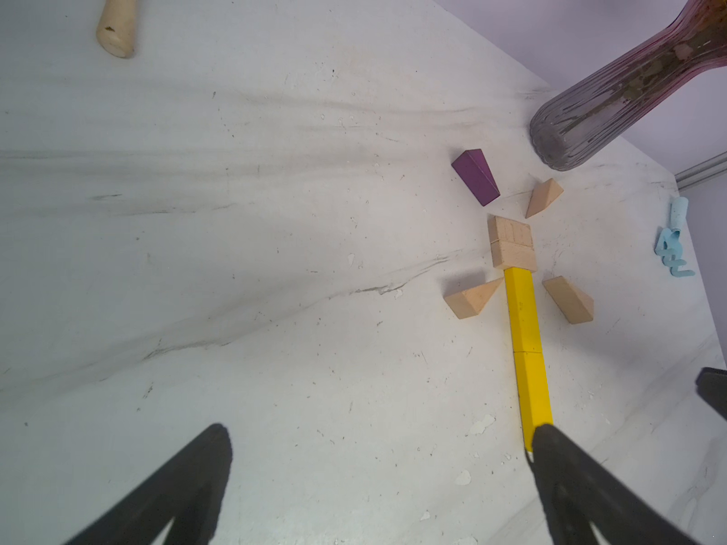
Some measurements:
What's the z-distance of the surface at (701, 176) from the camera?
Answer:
61.5 cm from the camera.
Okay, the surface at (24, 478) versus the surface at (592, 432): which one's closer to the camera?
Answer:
That would be the surface at (24, 478).
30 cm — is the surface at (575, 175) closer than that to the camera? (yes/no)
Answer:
No.
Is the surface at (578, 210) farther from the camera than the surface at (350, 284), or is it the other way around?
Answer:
The surface at (578, 210) lies farther out.
